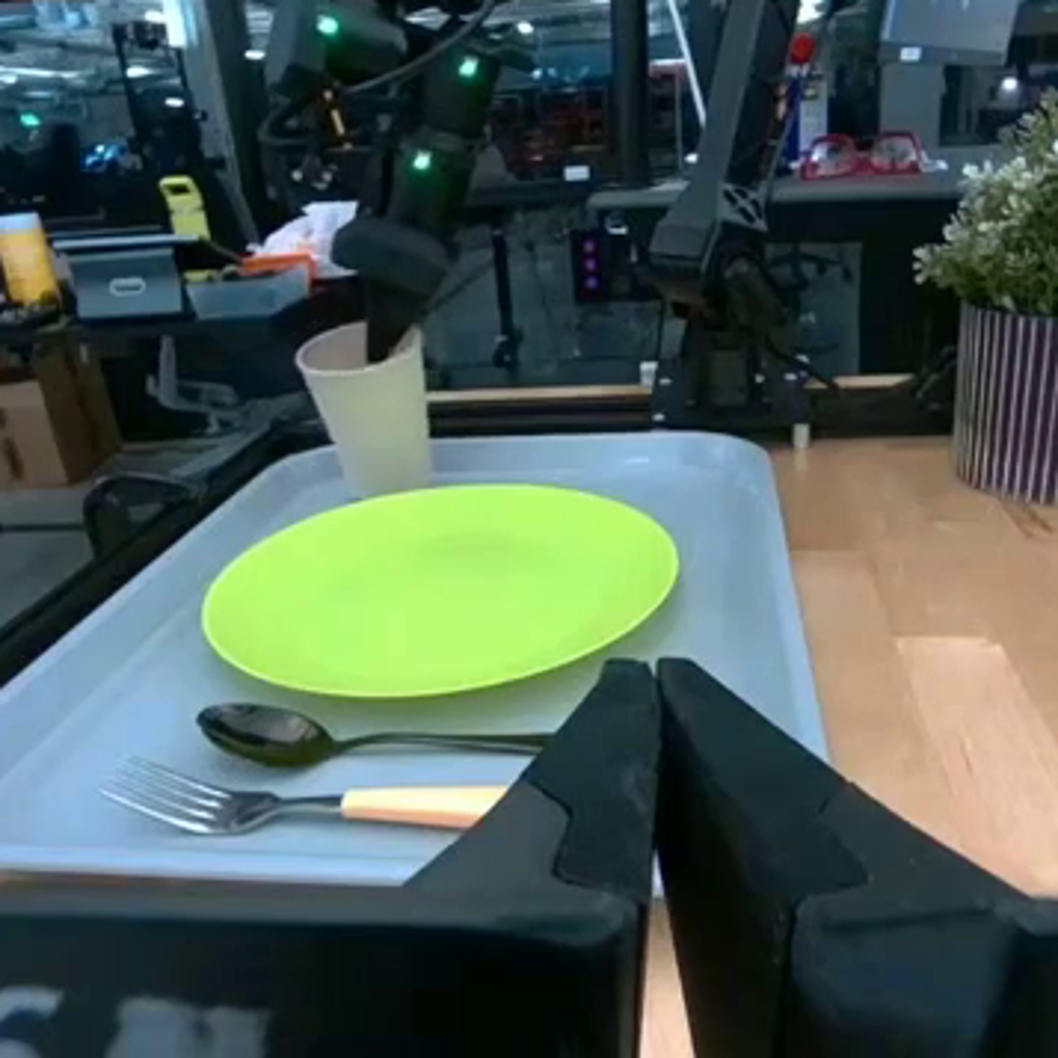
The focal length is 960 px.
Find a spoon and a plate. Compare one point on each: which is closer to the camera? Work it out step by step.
Spoon: at (268, 733), depth: about 39.0 cm
Plate: at (440, 588), depth: about 53.7 cm
Comparison: 39.0 < 53.7
Answer: spoon
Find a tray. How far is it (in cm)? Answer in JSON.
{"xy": [4, 810], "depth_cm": 38.3}
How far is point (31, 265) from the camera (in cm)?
222.8
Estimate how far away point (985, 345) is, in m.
0.583
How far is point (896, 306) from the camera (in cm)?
104.1
